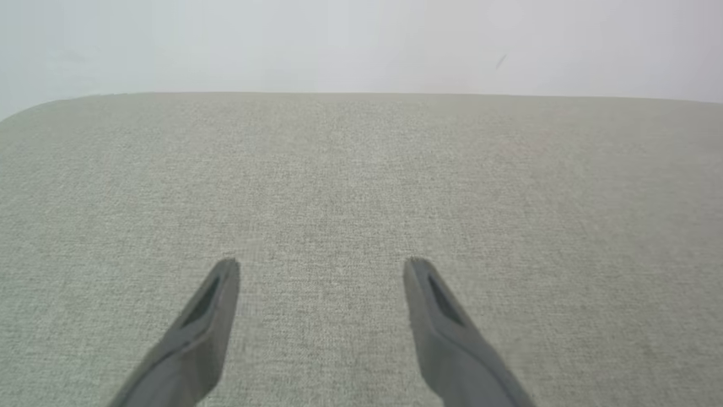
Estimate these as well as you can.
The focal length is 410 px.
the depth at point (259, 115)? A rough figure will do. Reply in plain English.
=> Point (259, 115) appears at a camera distance of 367 millimetres.
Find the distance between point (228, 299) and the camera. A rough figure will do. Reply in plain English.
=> Relative to the camera, point (228, 299) sits at a depth of 92 millimetres.
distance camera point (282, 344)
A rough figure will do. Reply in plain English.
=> Point (282, 344) is at a depth of 175 millimetres.
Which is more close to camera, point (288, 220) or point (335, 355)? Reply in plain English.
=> Of point (288, 220) and point (335, 355), the one in front from the camera's view is point (335, 355).
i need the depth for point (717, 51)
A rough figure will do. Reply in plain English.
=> The estimated depth of point (717, 51) from the camera is 639 millimetres.
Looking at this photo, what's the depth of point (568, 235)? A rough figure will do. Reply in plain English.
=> Along the camera's viewing axis, point (568, 235) is 245 millimetres out.
